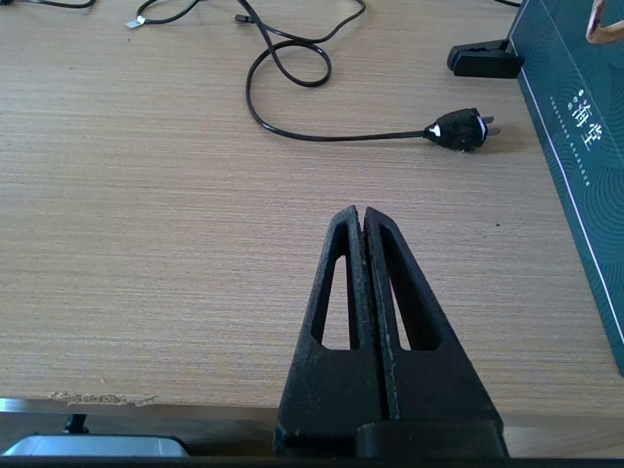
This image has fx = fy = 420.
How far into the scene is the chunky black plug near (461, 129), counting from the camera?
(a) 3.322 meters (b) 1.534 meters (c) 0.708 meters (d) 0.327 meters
d
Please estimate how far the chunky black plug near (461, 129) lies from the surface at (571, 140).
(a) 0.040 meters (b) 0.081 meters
b
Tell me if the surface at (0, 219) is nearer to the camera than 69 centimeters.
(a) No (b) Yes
b
